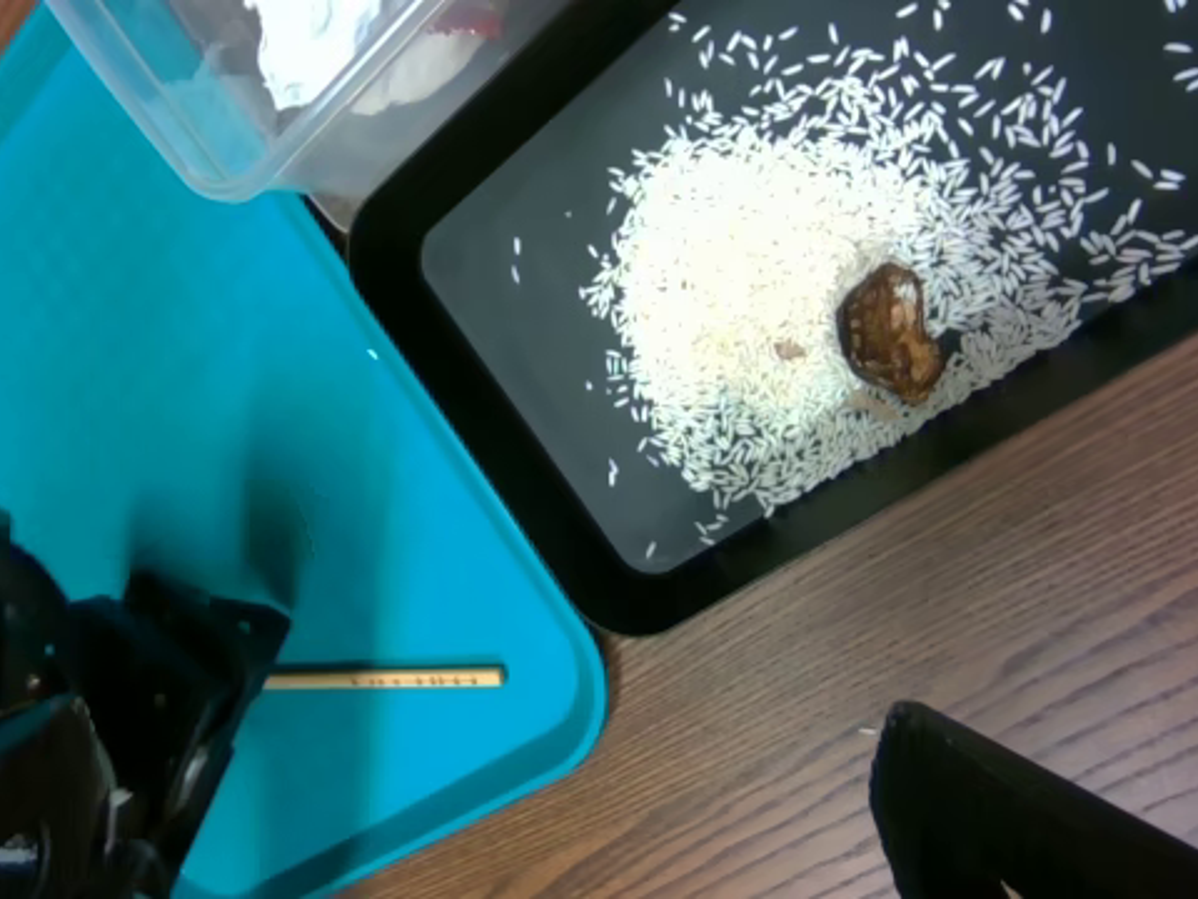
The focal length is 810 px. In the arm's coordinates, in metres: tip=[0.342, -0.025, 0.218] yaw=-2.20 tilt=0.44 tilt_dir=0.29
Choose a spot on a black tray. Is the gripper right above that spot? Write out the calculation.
Black tray: at (635, 600)
Going straight down, the gripper lands at: (695, 447)
Offset right in the image ≈ -0.019 m
Offset up in the image ≈ -0.059 m
Image right, in the arm's axes = (cos(yaw), sin(yaw)) = (cos(-2.20), sin(-2.20)) = (-0.589, -0.808)
Image up, in the arm's axes = (-sin(yaw), cos(yaw)) = (0.808, -0.589)
Move = offset right · image right + offset up · image up = -0.019 · (-0.589, -0.808) + (-0.059) · (0.808, -0.589) = (-0.036, 0.050) m
New position = tip + move = (0.342, -0.025) + (-0.036, 0.050) = (0.306, 0.025) m
Length of the move = √((-0.036)² + 0.050²) = 0.062 m
Lined up (within 0.02 m)? 0.062 ≥ 0.02, so no
